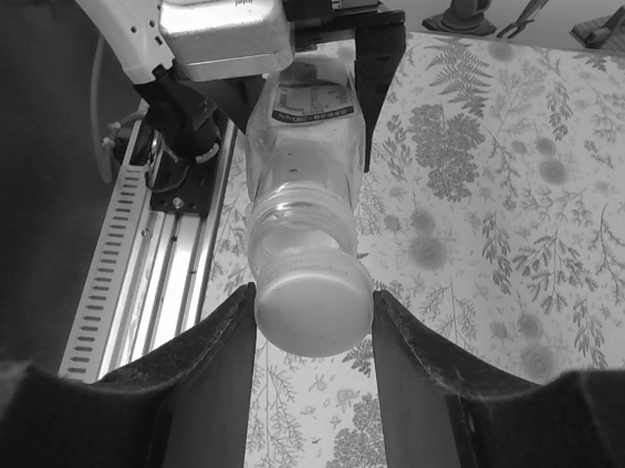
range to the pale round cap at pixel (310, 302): 134mm
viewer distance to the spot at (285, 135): 196mm
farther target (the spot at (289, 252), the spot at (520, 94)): the spot at (520, 94)
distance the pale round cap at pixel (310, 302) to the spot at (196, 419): 63mm
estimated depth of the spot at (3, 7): 652mm
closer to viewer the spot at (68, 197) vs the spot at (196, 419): the spot at (196, 419)
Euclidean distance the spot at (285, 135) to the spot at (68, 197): 441mm
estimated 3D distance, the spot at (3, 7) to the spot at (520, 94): 772mm
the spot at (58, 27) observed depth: 642mm
